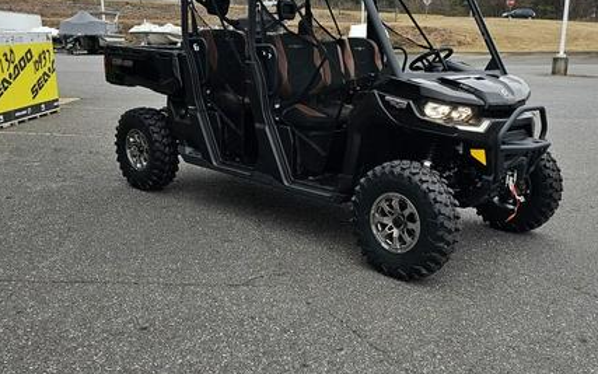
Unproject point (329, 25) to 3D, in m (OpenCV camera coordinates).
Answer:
(0.25, -1.30, 4.77)

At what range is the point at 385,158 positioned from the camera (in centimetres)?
402

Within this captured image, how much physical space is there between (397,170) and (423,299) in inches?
30.5

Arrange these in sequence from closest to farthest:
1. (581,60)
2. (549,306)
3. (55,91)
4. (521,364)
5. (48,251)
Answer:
(521,364) → (549,306) → (48,251) → (55,91) → (581,60)

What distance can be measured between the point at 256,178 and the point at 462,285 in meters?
1.77

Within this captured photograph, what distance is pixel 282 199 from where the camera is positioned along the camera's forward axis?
550 cm

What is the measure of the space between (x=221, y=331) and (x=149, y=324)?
15.3 inches

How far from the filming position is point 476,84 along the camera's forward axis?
144 inches

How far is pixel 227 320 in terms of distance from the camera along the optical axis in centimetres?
328

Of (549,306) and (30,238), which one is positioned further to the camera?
(30,238)

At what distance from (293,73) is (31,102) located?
20.2ft

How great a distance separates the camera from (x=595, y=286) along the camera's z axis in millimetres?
3675

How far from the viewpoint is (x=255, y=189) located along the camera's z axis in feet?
19.1

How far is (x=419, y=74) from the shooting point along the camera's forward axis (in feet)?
12.6

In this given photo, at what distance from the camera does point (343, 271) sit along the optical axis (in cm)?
391

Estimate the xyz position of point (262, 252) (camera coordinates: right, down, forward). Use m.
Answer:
(-0.24, 0.45, 4.21)

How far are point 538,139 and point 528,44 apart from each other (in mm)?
35433

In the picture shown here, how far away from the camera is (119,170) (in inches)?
252

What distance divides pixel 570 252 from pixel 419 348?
184cm

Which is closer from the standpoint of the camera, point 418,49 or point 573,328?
point 573,328

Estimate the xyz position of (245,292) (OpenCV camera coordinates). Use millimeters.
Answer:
(-303, 606, 3603)

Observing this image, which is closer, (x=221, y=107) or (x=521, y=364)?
(x=521, y=364)

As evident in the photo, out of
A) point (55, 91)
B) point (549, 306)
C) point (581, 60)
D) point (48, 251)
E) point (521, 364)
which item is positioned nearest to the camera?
point (521, 364)
